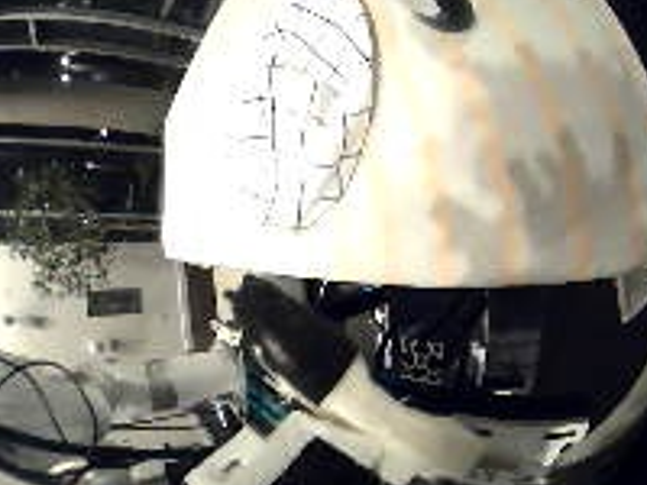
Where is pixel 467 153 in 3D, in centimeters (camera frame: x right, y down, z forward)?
(14.6, -8.0, 22.4)

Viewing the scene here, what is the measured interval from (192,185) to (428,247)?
0.86m

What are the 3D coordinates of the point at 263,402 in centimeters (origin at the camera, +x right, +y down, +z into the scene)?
(-8.5, 27.7, 38.0)

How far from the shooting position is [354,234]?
329mm

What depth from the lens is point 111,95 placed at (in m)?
1.73

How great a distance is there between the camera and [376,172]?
0.982 feet

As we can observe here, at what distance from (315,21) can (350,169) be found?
9.56 inches

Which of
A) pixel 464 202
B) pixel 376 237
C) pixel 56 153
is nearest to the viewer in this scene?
pixel 464 202

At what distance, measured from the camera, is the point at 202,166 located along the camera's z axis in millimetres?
751

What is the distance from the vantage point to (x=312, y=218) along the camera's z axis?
0.38 m

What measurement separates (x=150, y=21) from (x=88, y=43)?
0.77m

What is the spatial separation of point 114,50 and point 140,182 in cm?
212.4

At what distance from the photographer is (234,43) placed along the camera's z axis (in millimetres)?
558

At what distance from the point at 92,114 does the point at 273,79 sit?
300.0 centimetres

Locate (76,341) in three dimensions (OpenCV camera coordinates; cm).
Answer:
(-278.4, 136.3, 189.4)

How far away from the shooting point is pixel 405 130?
0.27m

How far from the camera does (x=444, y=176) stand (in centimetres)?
24.3

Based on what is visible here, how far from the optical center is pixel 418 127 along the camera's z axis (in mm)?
254

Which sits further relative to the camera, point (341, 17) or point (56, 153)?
point (56, 153)

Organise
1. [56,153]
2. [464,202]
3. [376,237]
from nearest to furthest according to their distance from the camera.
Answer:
1. [464,202]
2. [376,237]
3. [56,153]

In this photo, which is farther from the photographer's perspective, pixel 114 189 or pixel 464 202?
pixel 114 189

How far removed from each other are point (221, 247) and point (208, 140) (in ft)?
1.23

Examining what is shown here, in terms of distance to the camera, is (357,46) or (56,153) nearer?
(357,46)
